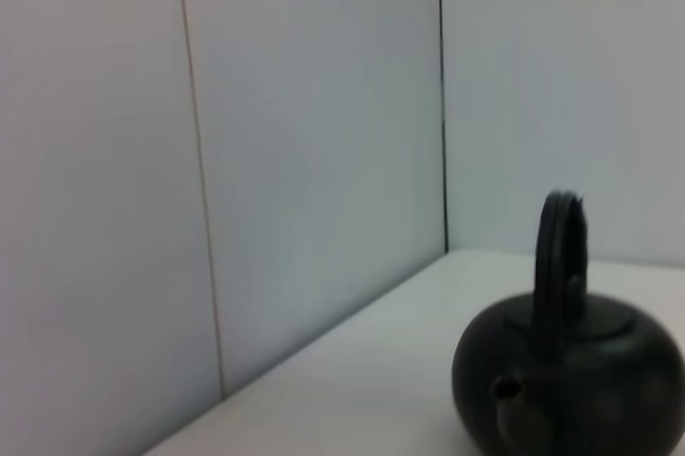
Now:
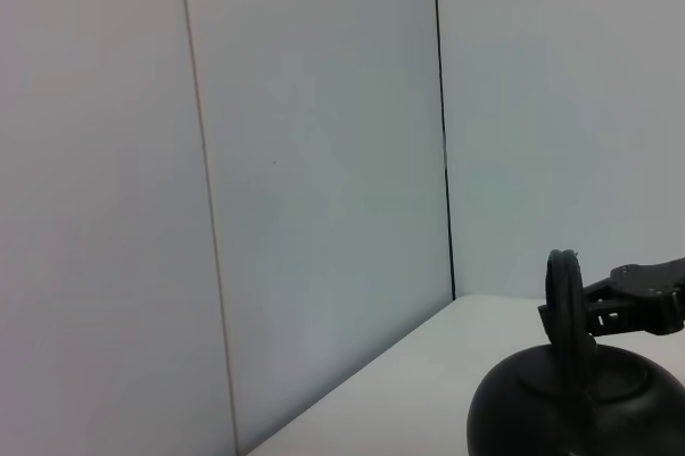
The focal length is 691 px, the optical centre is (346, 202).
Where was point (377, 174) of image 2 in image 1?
[372, 123]
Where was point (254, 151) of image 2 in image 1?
[245, 91]
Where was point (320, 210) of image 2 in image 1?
[313, 156]
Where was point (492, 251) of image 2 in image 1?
[486, 206]
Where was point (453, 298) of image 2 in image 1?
[446, 251]
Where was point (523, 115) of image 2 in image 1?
[524, 67]
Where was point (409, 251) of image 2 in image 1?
[402, 203]
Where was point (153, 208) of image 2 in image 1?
[140, 143]
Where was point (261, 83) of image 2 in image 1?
[254, 21]
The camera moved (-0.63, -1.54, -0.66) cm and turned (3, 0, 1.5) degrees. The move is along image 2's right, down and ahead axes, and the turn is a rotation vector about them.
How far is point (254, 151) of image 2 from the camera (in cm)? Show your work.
In image 1: (245, 91)
Lens distortion: small
Corrected for the turn = (245, 91) rotated by (-3, 0, -1.5) degrees = (243, 130)
Shift in y = 130 - 151 = -21 px
Pixels from centre = 130 - 202 = -72 px
Depth = (focal length * move down - pixels from centre * move ahead) / shift = (691 * (-1.54) - (-72) * (-0.66)) / (-21) = (-1064.14 - 47.52) / (-21) = -1111.66 / (-21) = 52.9 cm
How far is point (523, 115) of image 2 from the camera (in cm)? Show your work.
In image 1: (524, 67)
Lens distortion: small
Corrected for the turn = (524, 67) rotated by (-3, 0, -1.5) degrees = (519, 100)
Shift in y = 100 - 115 = -15 px
Pixels from centre = 100 - 202 = -102 px
Depth = (focal length * move down - pixels from centre * move ahead) / shift = (691 * (-1.54) - (-102) * (-0.66)) / (-15) = (-1064.14 - 67.32) / (-15) = -1131.46 / (-15) = 75.4 cm
